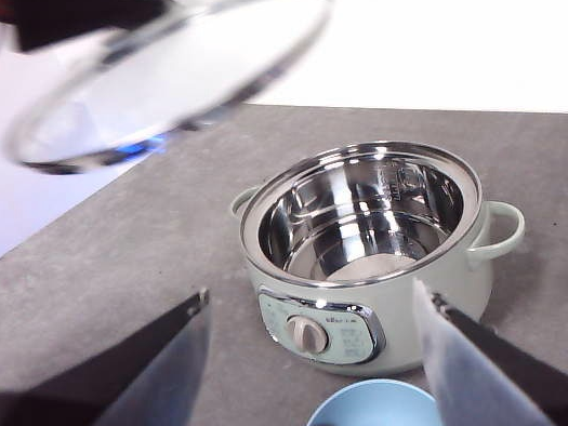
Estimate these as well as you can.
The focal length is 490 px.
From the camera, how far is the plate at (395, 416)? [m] 0.402
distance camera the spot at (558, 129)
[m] 0.724
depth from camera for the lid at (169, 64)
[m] 0.298
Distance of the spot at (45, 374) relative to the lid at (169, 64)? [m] 0.457
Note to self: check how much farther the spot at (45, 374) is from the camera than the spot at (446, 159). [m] 0.100
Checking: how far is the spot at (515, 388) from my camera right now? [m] 0.076
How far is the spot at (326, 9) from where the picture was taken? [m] 0.351
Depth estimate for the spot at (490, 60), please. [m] 0.784
